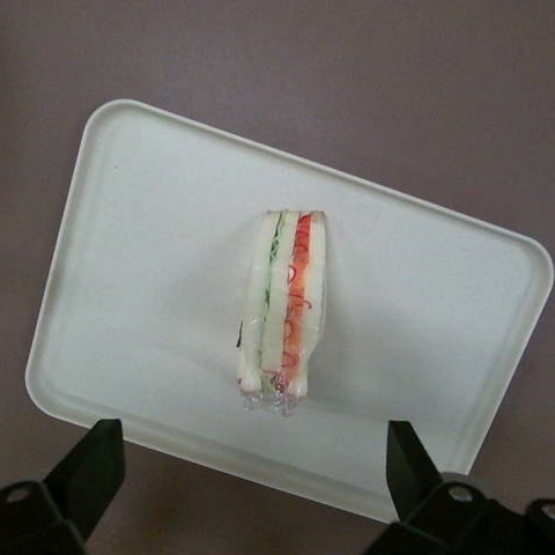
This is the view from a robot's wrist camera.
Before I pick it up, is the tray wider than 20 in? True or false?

false

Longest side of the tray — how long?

close to 15.1 in

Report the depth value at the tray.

About 14.1 in from the camera.

